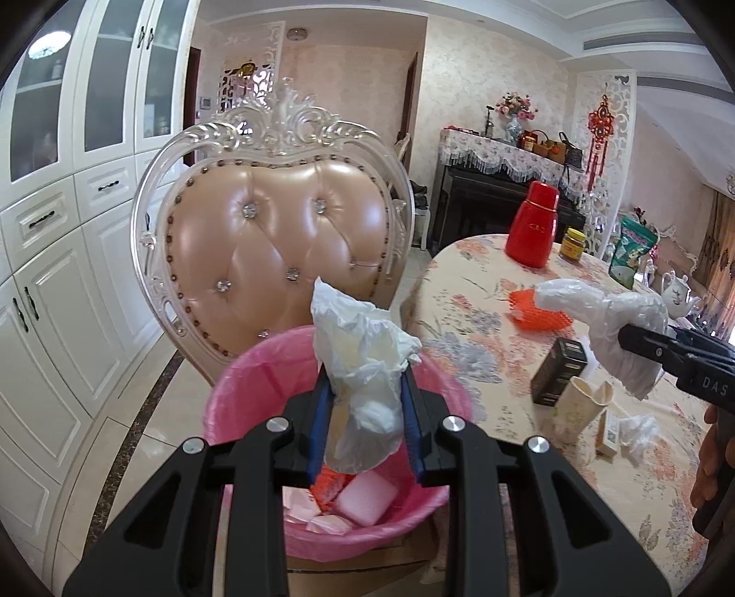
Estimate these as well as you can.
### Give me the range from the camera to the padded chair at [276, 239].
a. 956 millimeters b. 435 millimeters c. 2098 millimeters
b

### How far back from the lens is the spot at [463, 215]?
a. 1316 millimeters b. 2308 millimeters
b

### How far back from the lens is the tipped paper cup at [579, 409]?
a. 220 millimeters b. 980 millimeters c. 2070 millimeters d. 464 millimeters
a

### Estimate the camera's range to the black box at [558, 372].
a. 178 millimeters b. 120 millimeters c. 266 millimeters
c

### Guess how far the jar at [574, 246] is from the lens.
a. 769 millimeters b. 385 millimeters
a

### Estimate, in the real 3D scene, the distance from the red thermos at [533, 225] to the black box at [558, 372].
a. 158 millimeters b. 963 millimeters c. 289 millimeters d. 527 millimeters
d

